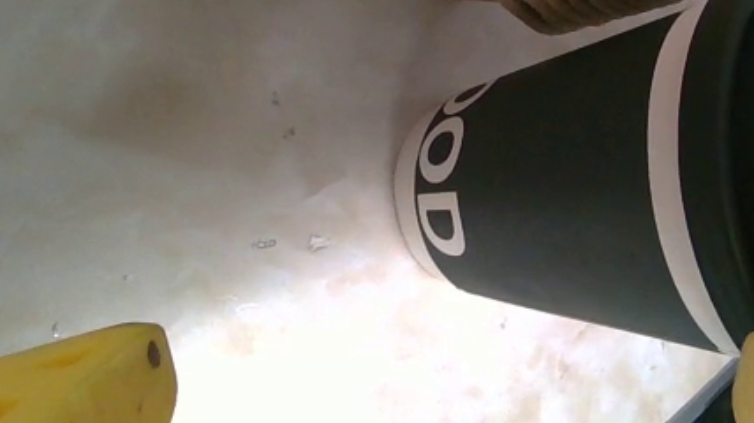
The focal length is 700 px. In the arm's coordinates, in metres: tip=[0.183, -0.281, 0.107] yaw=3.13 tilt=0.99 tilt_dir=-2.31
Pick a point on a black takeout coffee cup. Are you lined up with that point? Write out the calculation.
Black takeout coffee cup: pixel (585, 157)
Spot straight below the gripper: (164, 318)
Offset right in the picture ≈ 0.056 m
Offset up in the picture ≈ 0.036 m
Picture right, in the arm's axes = (cos(yaw), sin(yaw)) = (cos(3.13), sin(3.13)) = (-1.000, 0.012)
Picture up, in the arm's axes = (-sin(yaw), cos(yaw)) = (-0.012, -1.000)
Move = offset right × picture right + offset up × picture up = 0.056 × (-1.000, 0.012) + 0.036 × (-0.012, -1.000) = (-0.056, -0.035) m
New position = tip + move = (0.183, -0.281) + (-0.056, -0.035) = (0.127, -0.316) m
Distance to move = √((-0.056)² + (-0.035)²) = 0.066 m
Lined up (within 0.02 m)? 0.066 ≥ 0.02, so no
